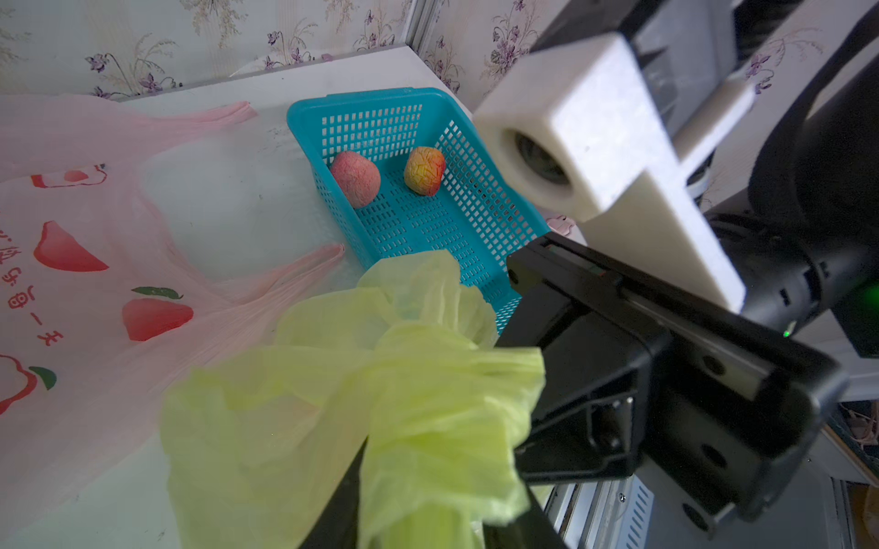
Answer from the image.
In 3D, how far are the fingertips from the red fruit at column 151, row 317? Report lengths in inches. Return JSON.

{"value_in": 13.5}

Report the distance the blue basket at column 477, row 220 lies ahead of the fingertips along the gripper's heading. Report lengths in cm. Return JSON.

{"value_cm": 43.1}

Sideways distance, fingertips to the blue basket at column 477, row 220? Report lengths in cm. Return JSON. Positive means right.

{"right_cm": 7.2}

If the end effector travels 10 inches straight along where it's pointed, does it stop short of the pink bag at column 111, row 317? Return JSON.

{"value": false}

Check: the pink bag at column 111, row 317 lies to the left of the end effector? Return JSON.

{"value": true}

